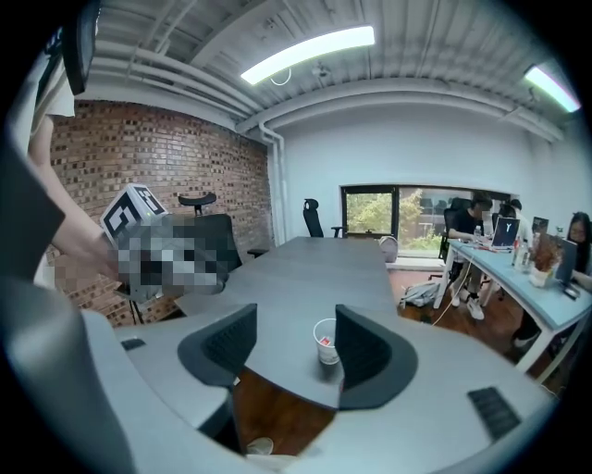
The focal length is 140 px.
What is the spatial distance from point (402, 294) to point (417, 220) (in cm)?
131.1

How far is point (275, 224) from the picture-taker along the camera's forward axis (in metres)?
2.687

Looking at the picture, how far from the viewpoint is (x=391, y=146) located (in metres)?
1.659

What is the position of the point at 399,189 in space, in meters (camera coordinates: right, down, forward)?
(1.642, -0.746, 1.895)

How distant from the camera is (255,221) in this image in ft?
7.619

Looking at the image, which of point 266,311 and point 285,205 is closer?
point 266,311

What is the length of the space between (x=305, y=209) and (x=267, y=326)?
1486 millimetres

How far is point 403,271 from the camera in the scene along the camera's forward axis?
182.7 centimetres

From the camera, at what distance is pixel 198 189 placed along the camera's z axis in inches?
55.39

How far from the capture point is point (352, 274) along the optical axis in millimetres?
624

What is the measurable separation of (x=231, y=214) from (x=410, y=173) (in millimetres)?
2723

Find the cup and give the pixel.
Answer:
(326, 342)

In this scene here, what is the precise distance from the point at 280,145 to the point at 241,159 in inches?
26.98

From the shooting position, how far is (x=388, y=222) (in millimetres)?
2124

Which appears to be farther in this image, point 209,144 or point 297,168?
point 297,168

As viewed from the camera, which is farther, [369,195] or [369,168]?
[369,195]

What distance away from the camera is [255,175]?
7.435ft

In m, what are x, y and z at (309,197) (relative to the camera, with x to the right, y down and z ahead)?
(0.213, -0.651, 2.335)
